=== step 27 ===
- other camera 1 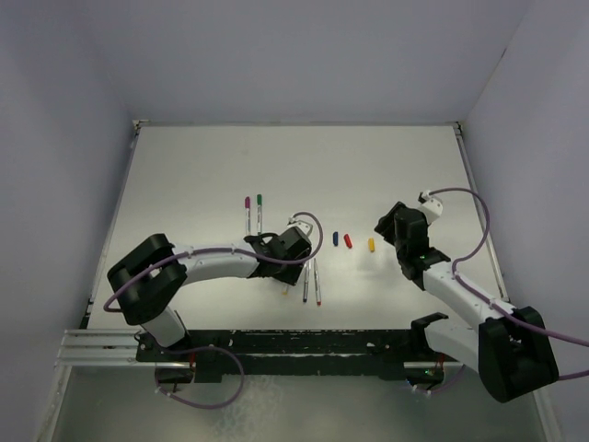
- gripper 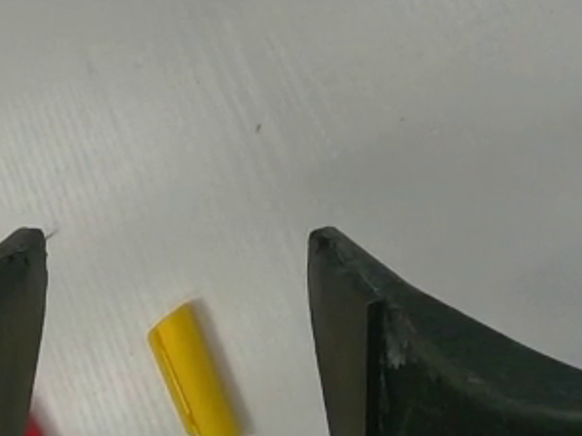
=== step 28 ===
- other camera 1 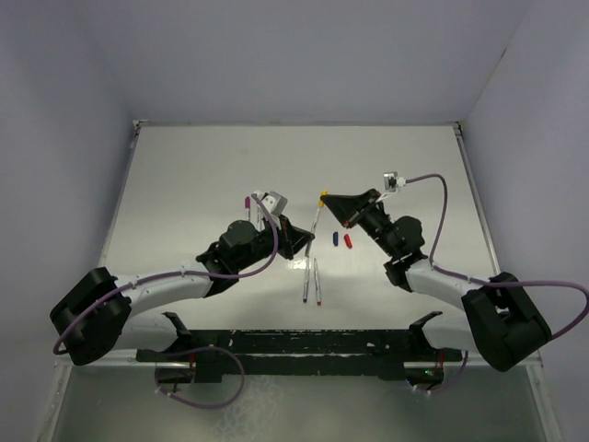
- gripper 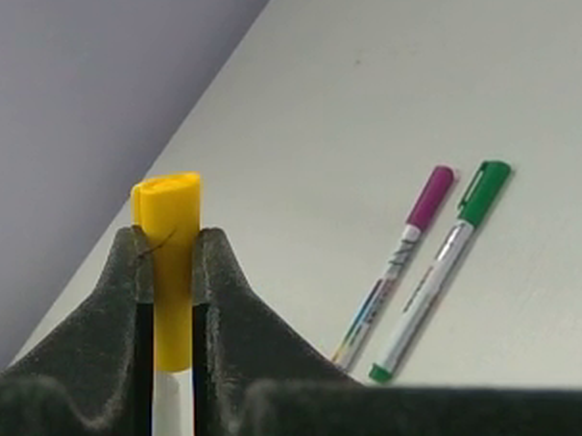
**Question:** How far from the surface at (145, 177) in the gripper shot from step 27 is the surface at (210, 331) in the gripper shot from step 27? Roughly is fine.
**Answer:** 5 cm.

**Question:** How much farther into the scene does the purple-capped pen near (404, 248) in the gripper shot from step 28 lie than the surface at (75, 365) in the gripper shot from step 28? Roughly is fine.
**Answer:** 37 cm.

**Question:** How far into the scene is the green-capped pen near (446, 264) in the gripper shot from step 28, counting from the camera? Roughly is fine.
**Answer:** 42 cm.

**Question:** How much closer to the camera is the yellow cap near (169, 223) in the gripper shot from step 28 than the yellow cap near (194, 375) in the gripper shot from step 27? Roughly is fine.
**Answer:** 8 cm.

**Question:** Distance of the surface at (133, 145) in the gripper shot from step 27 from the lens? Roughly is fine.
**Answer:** 23 cm.

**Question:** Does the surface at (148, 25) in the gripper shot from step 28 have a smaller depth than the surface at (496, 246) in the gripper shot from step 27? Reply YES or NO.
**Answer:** NO.

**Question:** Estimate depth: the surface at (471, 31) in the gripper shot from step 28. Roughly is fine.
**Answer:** 54 cm.

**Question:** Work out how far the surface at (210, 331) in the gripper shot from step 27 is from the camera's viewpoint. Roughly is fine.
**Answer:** 22 cm.

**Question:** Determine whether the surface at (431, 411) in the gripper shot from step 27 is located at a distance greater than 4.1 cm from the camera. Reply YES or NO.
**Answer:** YES.

